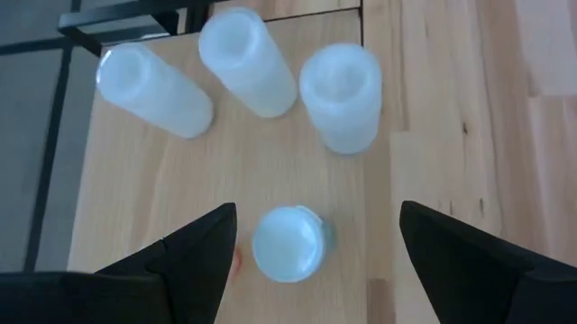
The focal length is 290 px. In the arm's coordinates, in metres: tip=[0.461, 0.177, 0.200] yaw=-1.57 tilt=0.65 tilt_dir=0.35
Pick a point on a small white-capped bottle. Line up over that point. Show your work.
Small white-capped bottle: pixel (241, 55)
Where the gripper would land: (318, 215)
Gap right in the image ≈ -0.030 m
Gap up in the image ≈ 0.068 m
Image right, in the arm's axes = (cos(yaw), sin(yaw)) = (cos(-1.57), sin(-1.57)) = (0.001, -1.000)
Image up, in the arm's axes = (-sin(yaw), cos(yaw)) = (1.000, 0.001)
Move = gap right * image right + gap up * image up = -0.030 * (0.001, -1.000) + 0.068 * (1.000, 0.001) = (0.068, 0.030) m
Goal = tip + move = (0.461, 0.177) + (0.068, 0.030) = (0.529, 0.207) m
Distance to move = sqrt(0.068^2 + 0.030^2) = 0.074 m
Lined up before the move (within 0.02 m)? 0.074 >= 0.02, so no
